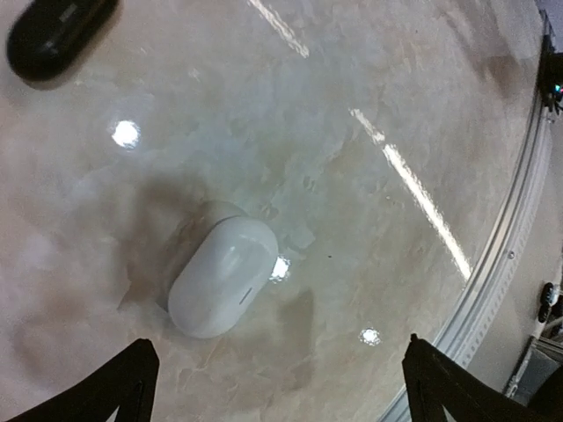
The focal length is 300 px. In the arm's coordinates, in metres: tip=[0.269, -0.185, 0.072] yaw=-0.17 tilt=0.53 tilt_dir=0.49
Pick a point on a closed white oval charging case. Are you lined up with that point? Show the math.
Closed white oval charging case: at (222, 275)
Where the gripper would land: (224, 288)
Gap right in the image ~ -0.005 m
Gap up in the image ~ 0.013 m
Image right, in the arm's axes = (cos(yaw), sin(yaw)) = (cos(-0.17), sin(-0.17)) = (0.986, -0.169)
Image up, in the arm's axes = (-sin(yaw), cos(yaw)) = (0.169, 0.986)
Move = gap right * image right + gap up * image up = -0.005 * (0.986, -0.169) + 0.013 * (0.169, 0.986) = (-0.003, 0.014) m
New position = tip + move = (0.269, -0.185) + (-0.003, 0.014) = (0.266, -0.171) m
Distance to move = sqrt((-0.003)**2 + 0.014**2) = 0.014 m
Lined up (within 0.02 m)? 0.014 < 0.02, so yes
